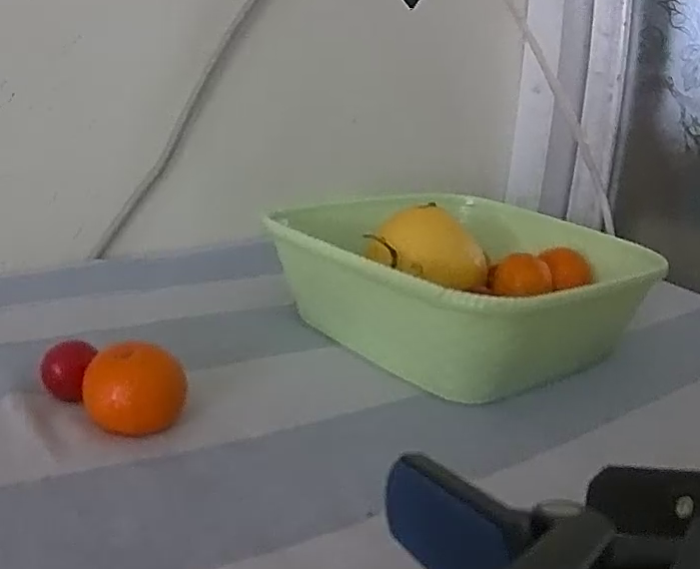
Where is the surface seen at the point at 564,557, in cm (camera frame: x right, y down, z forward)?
(2.8, 3.3, 8.7)

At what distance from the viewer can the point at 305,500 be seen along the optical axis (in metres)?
0.24

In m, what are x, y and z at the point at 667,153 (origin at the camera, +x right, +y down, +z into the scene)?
(0.305, -0.120, 0.655)

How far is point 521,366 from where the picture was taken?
0.32 m

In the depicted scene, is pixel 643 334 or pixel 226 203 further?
pixel 226 203

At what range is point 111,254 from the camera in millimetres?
492

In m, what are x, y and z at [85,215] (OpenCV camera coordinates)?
(-0.173, -0.046, 0.471)

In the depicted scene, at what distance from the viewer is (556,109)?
68.5cm

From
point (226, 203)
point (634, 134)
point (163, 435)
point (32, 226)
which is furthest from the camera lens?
point (634, 134)

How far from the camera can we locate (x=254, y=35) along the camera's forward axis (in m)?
0.51

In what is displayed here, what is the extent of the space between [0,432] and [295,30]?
0.38 m

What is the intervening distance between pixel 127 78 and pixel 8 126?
0.280 feet

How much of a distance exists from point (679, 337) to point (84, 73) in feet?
1.32

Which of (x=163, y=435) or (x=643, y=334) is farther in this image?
(x=643, y=334)

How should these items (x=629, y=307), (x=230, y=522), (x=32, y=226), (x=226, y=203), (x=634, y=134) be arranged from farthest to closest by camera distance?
(x=634, y=134) > (x=226, y=203) > (x=32, y=226) > (x=629, y=307) > (x=230, y=522)

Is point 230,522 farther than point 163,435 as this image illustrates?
No

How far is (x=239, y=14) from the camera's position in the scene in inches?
19.34

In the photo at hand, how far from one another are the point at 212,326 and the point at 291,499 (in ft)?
0.50

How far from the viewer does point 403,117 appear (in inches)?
24.45

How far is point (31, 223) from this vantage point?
17.61 inches

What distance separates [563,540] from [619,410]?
10.01 inches

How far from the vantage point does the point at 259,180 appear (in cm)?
54.9
